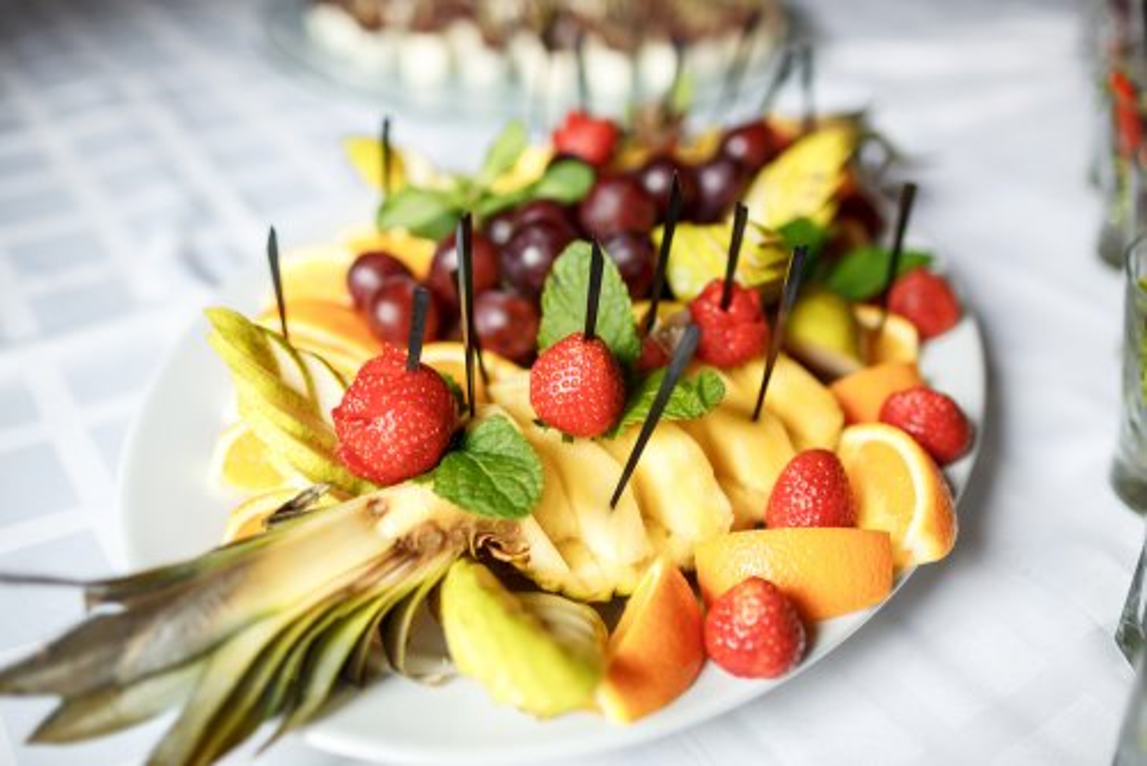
Could you tell me the width of the red strawberry at (x=393, y=420) (cm)?
Answer: Roughly 4.1 centimetres
What does the green leaf garnish at (x=574, y=306) measure across (cm)?
Answer: Roughly 3.8 centimetres
What would a ruler say the yellow fruit chunk at (x=804, y=567) is, lengthwise (cm)?
Answer: Roughly 6.0 centimetres
Edge to edge, how wide is the dark purple grape at (x=615, y=207) (cm)?
Answer: Roughly 2.2 centimetres
Could you tell me the width of the black skewer at (x=466, y=306) (cm)?
Answer: Roughly 0.4 centimetres
What is the depth value of the dark purple grape at (x=615, y=207) (cm)?
Answer: Roughly 66.9 centimetres
